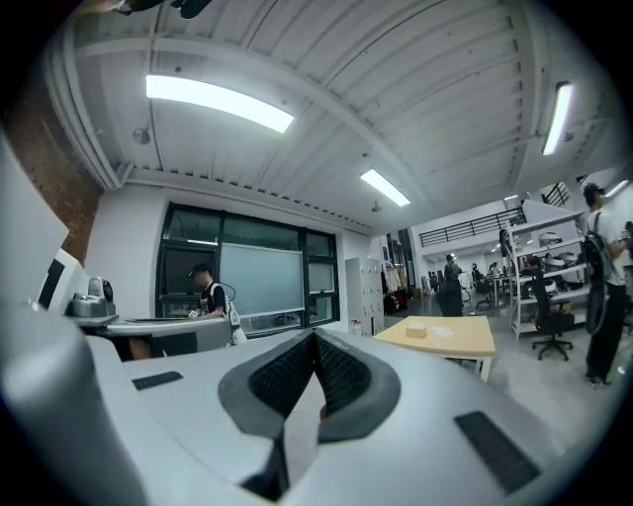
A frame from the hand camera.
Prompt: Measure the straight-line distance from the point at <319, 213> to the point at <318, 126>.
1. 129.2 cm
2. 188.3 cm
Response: 2

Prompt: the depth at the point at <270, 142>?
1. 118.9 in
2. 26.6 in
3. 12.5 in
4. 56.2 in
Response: 4

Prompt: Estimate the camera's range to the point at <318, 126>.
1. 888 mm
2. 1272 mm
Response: 2

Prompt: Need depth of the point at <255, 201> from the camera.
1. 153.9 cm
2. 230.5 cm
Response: 2

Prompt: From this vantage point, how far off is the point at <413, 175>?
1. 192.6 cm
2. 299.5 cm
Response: 1

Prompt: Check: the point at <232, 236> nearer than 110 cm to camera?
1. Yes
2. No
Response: 2

